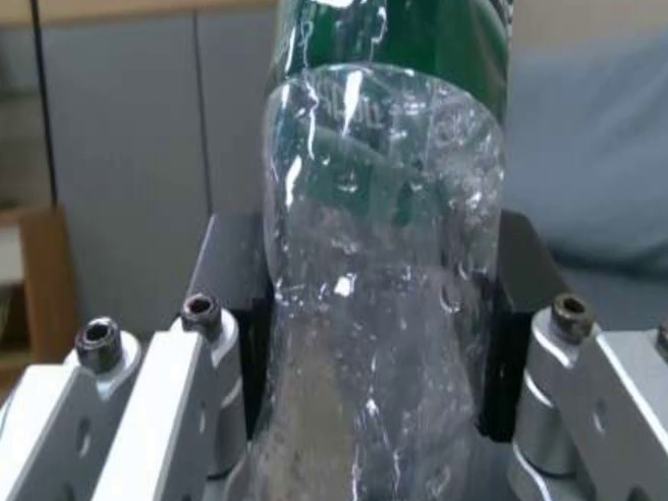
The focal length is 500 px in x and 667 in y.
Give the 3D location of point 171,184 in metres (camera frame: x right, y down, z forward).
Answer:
(-0.587, -0.177, 1.766)

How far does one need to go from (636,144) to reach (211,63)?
1347 mm

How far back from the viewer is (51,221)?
171.5 cm

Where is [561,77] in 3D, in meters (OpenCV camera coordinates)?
(0.476, -0.272, 1.038)

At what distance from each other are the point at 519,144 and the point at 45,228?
59.94 inches

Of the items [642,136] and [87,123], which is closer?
[642,136]

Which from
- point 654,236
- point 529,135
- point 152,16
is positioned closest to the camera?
point 654,236

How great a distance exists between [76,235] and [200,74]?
0.62m

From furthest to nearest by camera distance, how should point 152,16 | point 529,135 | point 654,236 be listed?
1. point 152,16
2. point 529,135
3. point 654,236

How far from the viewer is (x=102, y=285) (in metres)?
1.78

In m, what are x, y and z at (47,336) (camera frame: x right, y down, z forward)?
(-1.029, 0.232, 1.760)

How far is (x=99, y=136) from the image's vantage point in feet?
5.65

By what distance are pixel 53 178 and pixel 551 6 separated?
1674 millimetres

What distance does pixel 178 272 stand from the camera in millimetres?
1796

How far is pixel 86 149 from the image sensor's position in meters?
1.72

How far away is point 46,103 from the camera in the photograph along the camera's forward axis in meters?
1.69

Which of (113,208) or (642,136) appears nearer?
(642,136)

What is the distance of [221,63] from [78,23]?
1.649 feet

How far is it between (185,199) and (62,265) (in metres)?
0.47

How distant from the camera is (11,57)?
5.428 feet

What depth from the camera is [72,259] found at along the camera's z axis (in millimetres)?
1757

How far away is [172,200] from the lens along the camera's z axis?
1.77 metres
